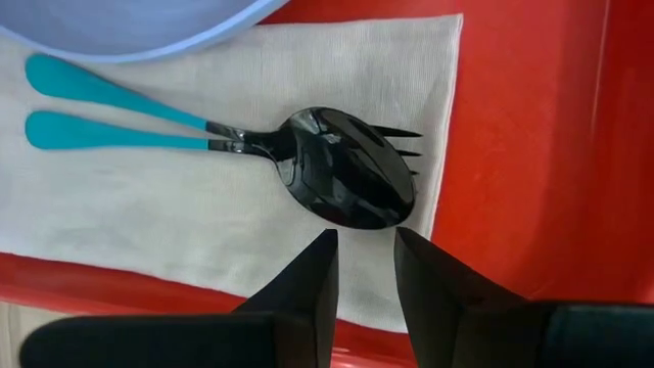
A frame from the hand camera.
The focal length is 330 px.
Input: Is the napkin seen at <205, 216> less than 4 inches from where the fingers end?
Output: Yes.
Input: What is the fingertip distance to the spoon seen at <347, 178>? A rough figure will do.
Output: Right now, the spoon seen at <347, 178> is 1 inch from the gripper tips.
